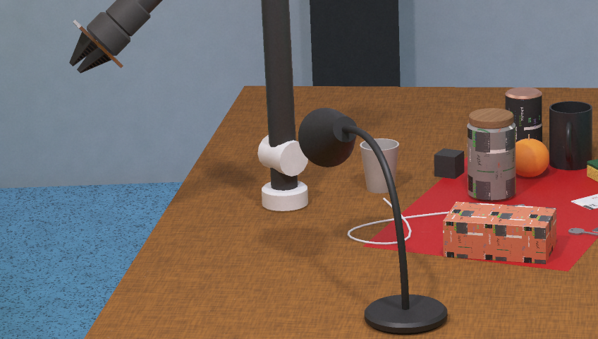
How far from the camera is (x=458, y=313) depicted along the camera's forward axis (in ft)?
10.14

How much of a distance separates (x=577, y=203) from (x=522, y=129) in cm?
25.2

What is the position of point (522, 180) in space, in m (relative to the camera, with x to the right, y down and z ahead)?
(0.393, 0.019, 3.661)

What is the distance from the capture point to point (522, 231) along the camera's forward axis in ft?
10.71

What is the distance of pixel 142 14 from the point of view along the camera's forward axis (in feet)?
10.66

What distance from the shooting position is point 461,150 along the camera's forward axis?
145.80 inches

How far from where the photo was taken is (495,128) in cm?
351.6

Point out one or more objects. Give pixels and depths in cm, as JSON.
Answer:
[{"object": "key", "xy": [580, 232], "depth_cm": 339.2}]

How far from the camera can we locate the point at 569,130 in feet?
11.98

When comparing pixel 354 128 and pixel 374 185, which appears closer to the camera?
pixel 354 128

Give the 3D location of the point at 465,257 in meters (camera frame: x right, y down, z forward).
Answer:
(0.263, 0.139, 3.306)

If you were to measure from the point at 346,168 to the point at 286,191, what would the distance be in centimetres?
24.7

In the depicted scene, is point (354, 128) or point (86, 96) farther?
point (86, 96)

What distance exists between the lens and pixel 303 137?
3264mm

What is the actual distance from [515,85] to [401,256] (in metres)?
2.99

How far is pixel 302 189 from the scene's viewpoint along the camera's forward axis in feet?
11.66

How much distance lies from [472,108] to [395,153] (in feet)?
1.70

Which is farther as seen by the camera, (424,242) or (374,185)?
(374,185)
